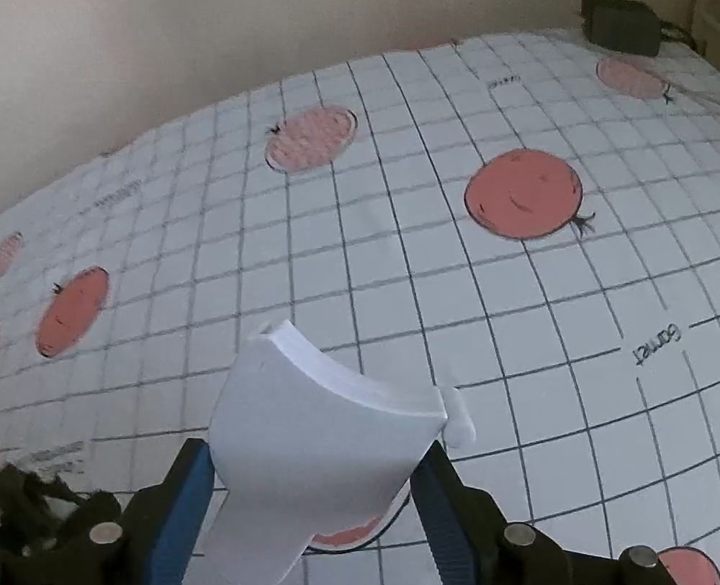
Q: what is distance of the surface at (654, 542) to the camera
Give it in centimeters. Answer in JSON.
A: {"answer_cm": 11.3}
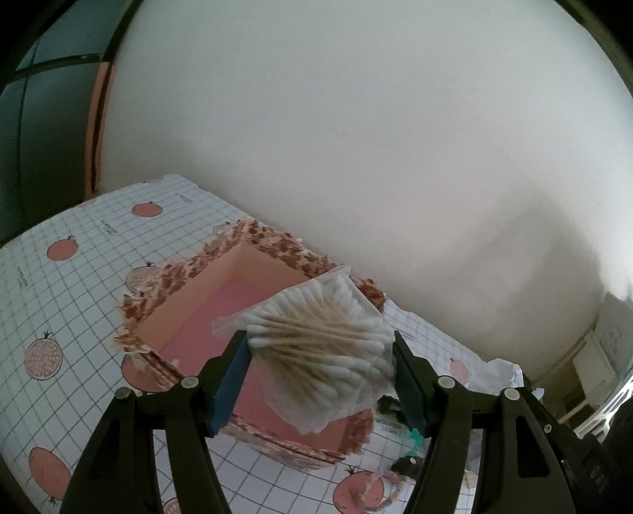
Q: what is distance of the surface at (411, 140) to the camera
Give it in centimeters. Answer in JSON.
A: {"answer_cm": 42.7}
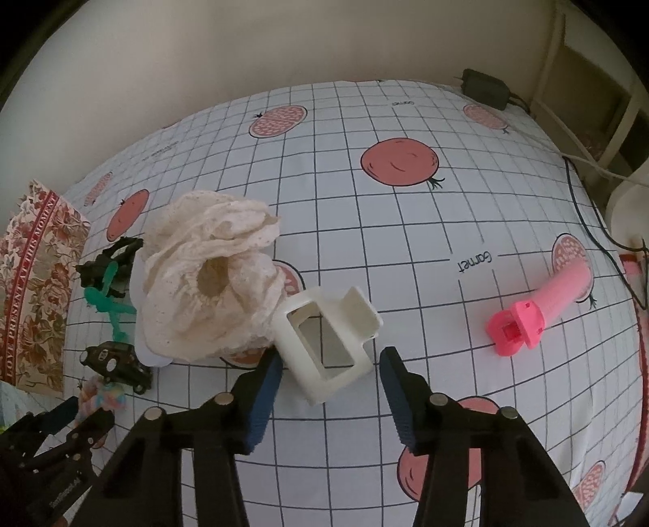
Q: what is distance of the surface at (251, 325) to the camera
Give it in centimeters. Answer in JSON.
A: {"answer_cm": 10.5}
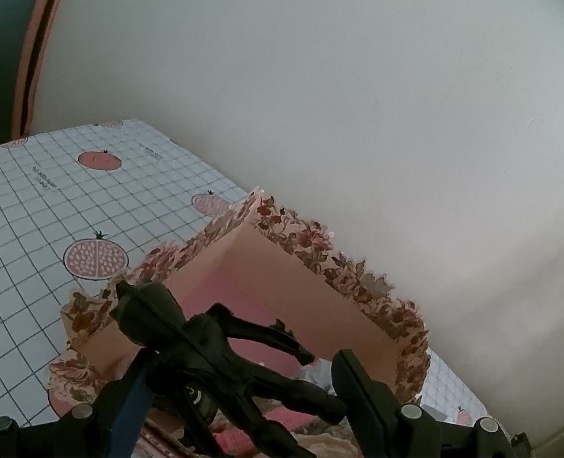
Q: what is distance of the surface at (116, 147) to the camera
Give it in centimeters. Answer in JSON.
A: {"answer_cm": 44.4}
